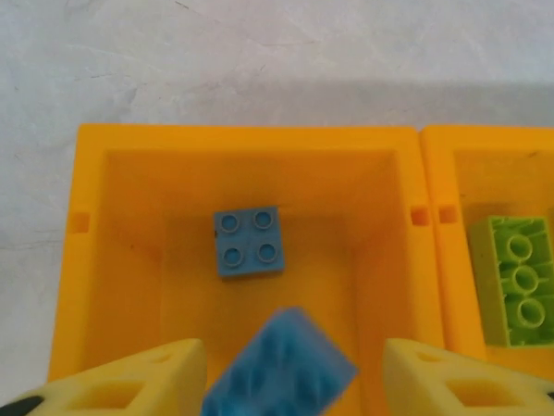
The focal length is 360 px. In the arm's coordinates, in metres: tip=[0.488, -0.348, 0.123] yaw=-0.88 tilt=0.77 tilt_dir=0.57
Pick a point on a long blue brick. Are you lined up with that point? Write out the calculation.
Long blue brick: pixel (278, 381)
Spot straight below the gripper: (280, 352)
Offset right in the image ≈ 0.000 m
Offset up in the image ≈ -0.010 m
Image right, in the arm's axes = (cos(yaw), sin(yaw)) = (cos(-0.88), sin(-0.88)) = (0.637, -0.771)
Image up, in the arm's axes = (-sin(yaw), cos(yaw)) = (0.771, 0.637)
Move = offset right × image right + offset up × image up = 0.000 × (0.637, -0.771) + (-0.010) × (0.771, 0.637) = (-0.008, -0.006) m
Target = tip + move = (0.488, -0.348) + (-0.008, -0.006) = (0.480, -0.354) m
Distance to move = √((-0.008)² + (-0.006)²) = 0.010 m
Lined up (within 0.02 m)? 0.010 < 0.02, so yes
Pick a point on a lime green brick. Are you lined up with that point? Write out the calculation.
Lime green brick: pixel (520, 280)
Spot straight below the gripper: (280, 352)
Offset right in the image ≈ 0.123 m
Offset up in the image ≈ 0.031 m
Image right, in the arm's axes = (cos(yaw), sin(yaw)) = (cos(-0.88), sin(-0.88)) = (0.637, -0.771)
Image up, in the arm's axes = (-sin(yaw), cos(yaw)) = (0.771, 0.637)
Move = offset right × image right + offset up × image up = 0.123 × (0.637, -0.771) + 0.031 × (0.771, 0.637) = (0.102, -0.075) m
Target = tip + move = (0.488, -0.348) + (0.102, -0.075) = (0.590, -0.423) m
Distance to move = √(0.102² + (-0.075)²) = 0.127 m
Lined up (within 0.02 m)? 0.127 ≥ 0.02, so no
